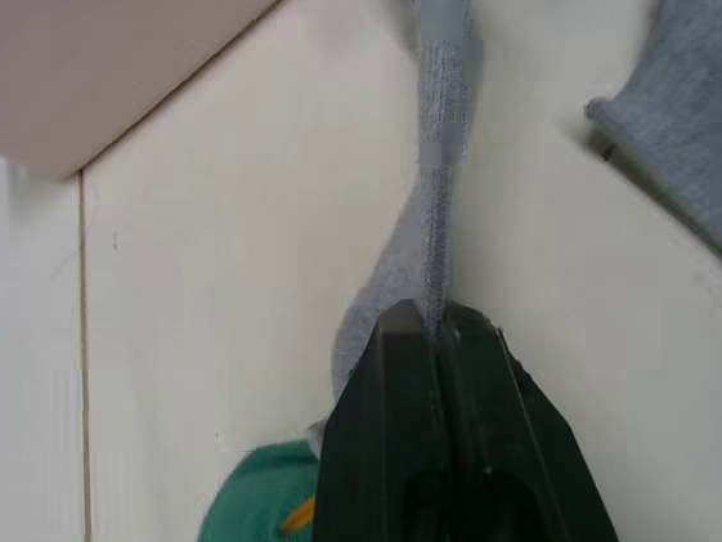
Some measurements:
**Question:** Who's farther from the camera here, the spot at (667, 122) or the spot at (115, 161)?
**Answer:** the spot at (115, 161)

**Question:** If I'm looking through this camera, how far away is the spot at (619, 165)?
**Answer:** 5.9 inches

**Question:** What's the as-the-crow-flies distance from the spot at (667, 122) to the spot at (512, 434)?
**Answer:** 4.9 inches

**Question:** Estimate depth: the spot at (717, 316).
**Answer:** 4.8 inches

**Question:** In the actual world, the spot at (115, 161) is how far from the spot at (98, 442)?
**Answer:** 7.2 inches

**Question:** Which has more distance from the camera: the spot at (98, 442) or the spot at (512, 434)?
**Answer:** the spot at (98, 442)

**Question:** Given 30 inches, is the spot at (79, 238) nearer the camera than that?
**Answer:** yes

